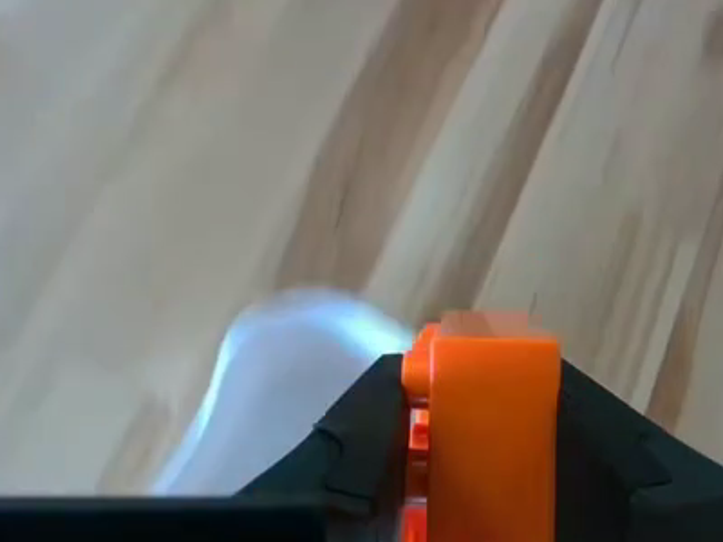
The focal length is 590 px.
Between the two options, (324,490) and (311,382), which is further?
(311,382)

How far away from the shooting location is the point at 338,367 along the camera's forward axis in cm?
22.4

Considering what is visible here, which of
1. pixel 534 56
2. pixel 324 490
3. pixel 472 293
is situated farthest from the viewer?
pixel 534 56

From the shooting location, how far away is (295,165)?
0.791ft

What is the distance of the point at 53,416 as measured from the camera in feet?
0.702

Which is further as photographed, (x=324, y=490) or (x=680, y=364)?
(x=680, y=364)

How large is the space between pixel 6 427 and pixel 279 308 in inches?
3.97

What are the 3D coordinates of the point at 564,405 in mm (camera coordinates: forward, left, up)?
(80, -29, -19)

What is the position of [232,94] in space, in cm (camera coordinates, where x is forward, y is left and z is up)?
(24.4, 5.2, 7.1)

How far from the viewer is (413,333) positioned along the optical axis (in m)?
0.232

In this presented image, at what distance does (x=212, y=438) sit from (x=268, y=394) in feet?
0.081

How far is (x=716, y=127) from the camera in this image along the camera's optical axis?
0.266m

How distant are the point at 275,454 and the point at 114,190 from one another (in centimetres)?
11.7

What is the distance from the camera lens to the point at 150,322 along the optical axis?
0.733 feet

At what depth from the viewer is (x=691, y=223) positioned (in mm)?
255

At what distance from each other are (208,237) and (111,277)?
1.48 inches

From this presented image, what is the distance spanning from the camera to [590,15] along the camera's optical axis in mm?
270

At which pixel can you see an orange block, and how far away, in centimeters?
(485, 427), 8.2 centimeters
